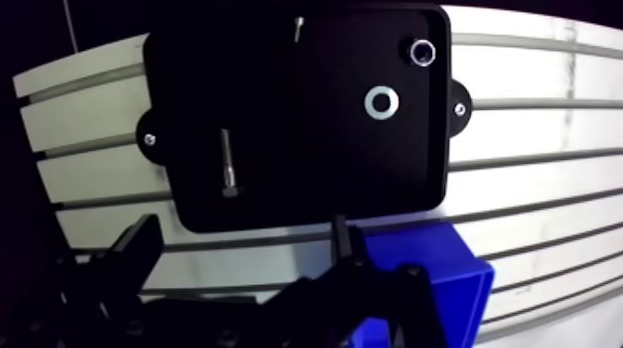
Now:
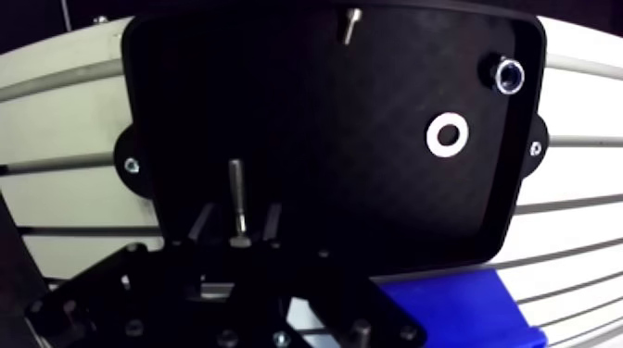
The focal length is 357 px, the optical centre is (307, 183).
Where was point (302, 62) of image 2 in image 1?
[268, 57]
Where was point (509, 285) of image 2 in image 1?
[468, 238]
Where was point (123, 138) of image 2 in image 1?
[144, 119]
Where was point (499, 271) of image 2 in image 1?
[455, 225]
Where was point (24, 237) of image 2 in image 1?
[57, 213]
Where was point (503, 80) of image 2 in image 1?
[420, 57]
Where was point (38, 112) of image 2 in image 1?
[76, 106]
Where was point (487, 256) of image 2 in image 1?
[434, 203]
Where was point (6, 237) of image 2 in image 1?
[40, 215]
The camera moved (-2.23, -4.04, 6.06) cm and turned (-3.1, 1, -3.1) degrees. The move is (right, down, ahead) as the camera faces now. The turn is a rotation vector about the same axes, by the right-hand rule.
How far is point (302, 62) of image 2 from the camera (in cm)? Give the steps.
In image 1: (268, 57)
Lens distortion: too large to triangulate
Estimated depth ≈ 15.4 cm
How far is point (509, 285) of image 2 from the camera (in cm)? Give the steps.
In image 1: (468, 238)
Lens distortion: too large to triangulate
Estimated depth ≈ 24.2 cm
